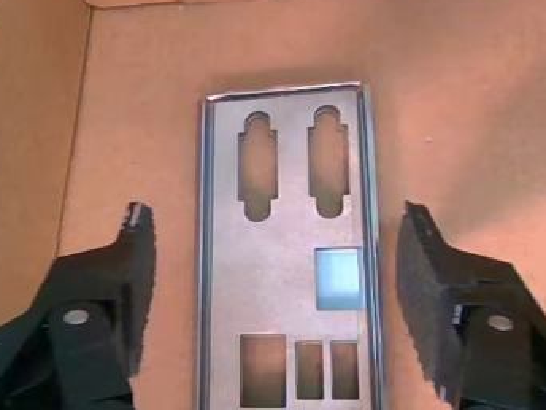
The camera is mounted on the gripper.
what depth is pixel (x=478, y=88) at
Tell me briefly.
The z-distance from the camera to pixel (x=478, y=88) is 19.7 cm.
What is the distance between the camera and pixel (x=113, y=189)? Tell me briefly.
Pixel (x=113, y=189) appears at a camera distance of 20.6 cm.
Length of the straight line joining pixel (x=216, y=158) and pixel (x=113, y=189)? Tell me briefly.
The estimated distance from pixel (x=113, y=189) to pixel (x=216, y=158) is 3.3 cm.
Is pixel (x=353, y=194) out past 40 cm from the camera?
no
What is the depth value of pixel (x=464, y=70)? Tell me briefly.
Pixel (x=464, y=70) has a depth from the camera of 19.9 cm.
Range to pixel (x=157, y=178)? Tell me briefly.
Along the camera's viewing axis, pixel (x=157, y=178) is 20.4 cm out.
